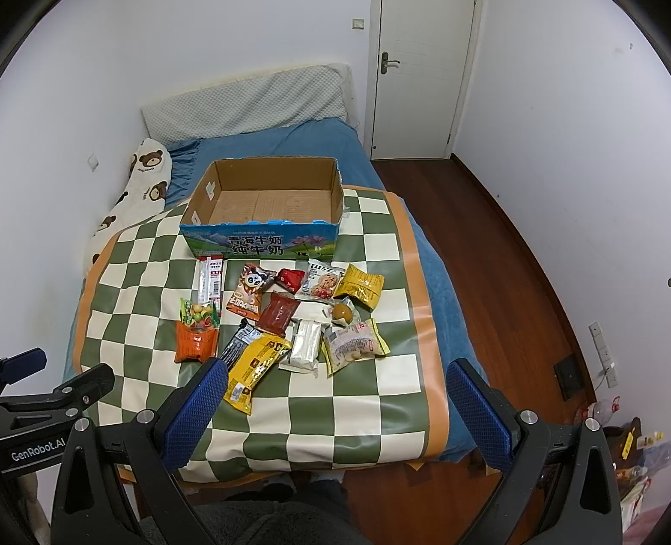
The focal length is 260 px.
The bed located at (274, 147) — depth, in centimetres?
Roughly 149.1 centimetres.
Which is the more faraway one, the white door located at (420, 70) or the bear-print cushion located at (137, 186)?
The white door.
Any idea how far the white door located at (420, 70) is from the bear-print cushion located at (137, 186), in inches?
Roughly 84.6 inches.
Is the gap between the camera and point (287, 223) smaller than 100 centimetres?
Yes.
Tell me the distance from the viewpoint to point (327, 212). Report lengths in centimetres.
Roughly 66.6 centimetres.
